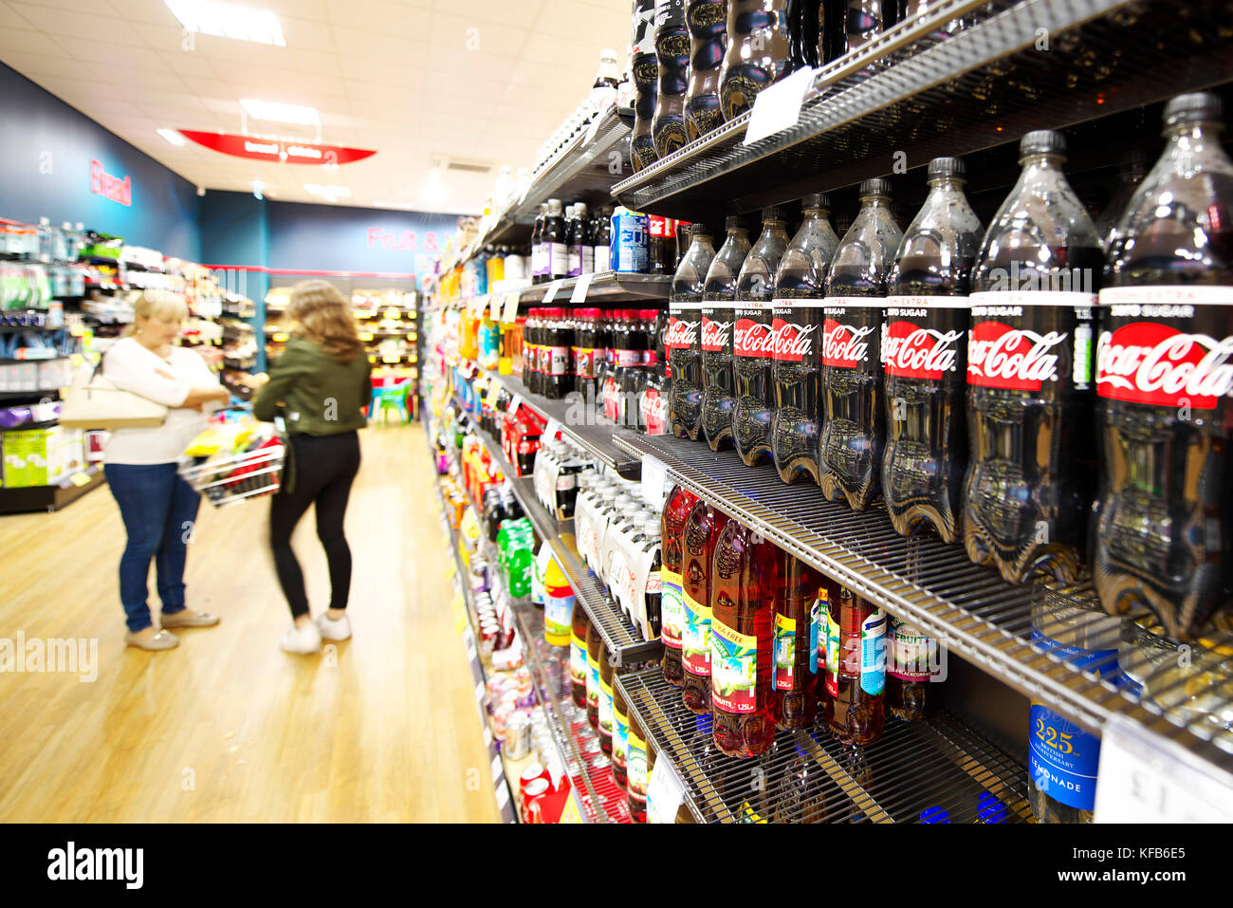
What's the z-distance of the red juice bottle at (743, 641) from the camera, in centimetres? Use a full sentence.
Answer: From the lens, the red juice bottle at (743, 641) is about 111.4 cm away.
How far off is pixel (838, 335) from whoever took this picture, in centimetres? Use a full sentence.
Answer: The camera sees pixel (838, 335) at a depth of 92.9 cm.
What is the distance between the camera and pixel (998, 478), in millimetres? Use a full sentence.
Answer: The range from the camera to pixel (998, 478) is 768 mm.
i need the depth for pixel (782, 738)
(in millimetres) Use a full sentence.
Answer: Pixel (782, 738) is at a depth of 1191 mm.
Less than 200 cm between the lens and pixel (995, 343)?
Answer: Yes
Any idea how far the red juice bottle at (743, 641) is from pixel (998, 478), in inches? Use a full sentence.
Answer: The vector from the red juice bottle at (743, 641) to pixel (998, 478) has a length of 18.0 in.
